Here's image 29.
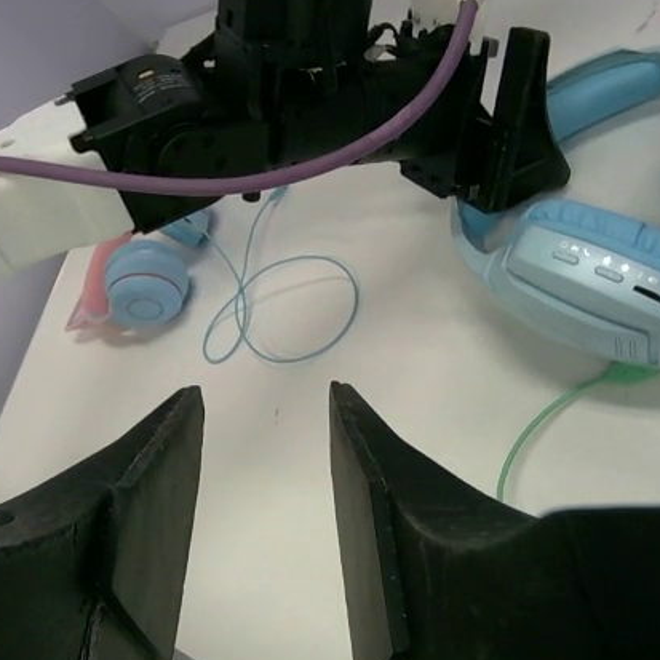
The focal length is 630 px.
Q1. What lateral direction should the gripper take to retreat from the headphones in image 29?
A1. left

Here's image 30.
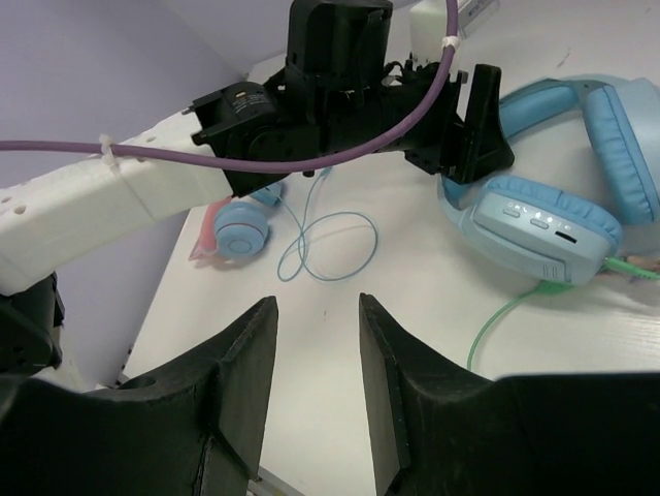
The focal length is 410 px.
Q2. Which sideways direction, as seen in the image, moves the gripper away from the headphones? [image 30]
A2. left

